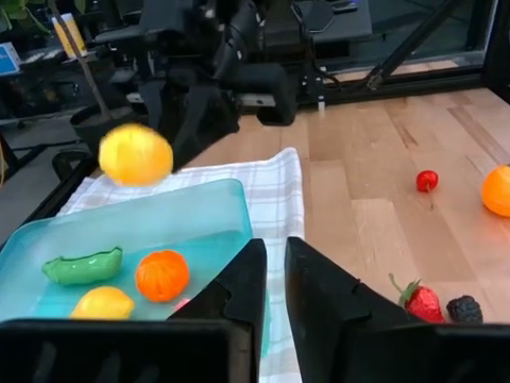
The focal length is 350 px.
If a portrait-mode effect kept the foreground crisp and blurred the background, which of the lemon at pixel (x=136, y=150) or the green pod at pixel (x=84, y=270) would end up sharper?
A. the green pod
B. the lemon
B
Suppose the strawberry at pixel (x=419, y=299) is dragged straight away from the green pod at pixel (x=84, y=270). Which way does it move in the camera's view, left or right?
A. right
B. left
A
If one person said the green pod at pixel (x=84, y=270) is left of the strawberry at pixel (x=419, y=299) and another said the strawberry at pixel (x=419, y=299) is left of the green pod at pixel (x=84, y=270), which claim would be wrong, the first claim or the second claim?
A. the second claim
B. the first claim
A
